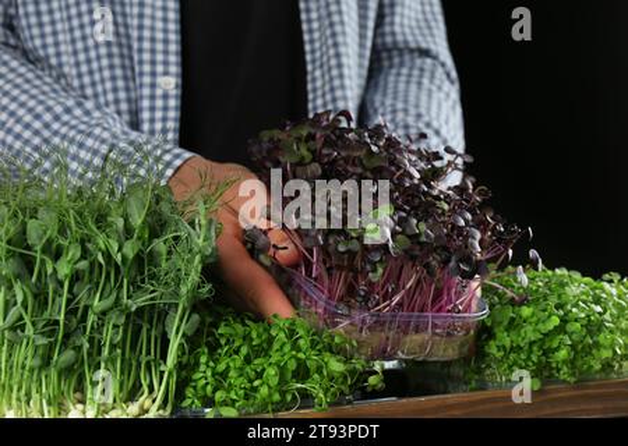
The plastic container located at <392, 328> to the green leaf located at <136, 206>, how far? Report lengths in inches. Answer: 9.4 in
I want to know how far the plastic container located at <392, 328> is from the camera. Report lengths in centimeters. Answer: 130.5 cm
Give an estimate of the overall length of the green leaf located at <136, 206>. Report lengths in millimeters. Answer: 34 mm
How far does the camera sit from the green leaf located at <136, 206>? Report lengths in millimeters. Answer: 1246 mm
